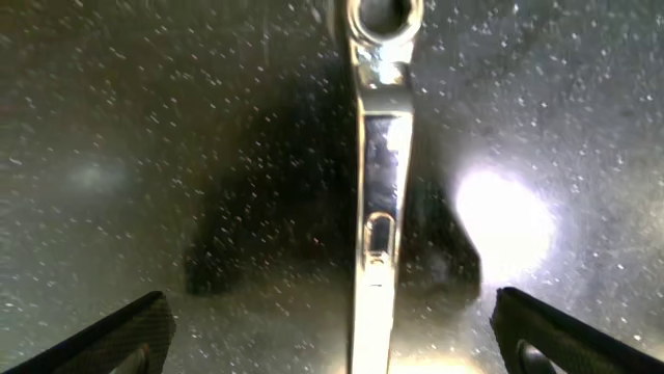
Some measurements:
Q1. What left/right and up/down correction puts the silver combination wrench seen at (376, 208) dead ahead of the jaws, in m? Leave out the unit. Count left and down as positive.
A1. -0.01, -0.03

Q2. Could you estimate how far the silver combination wrench seen at (376, 208) is from the camera, in m? Leave out the unit.
A2. 0.10

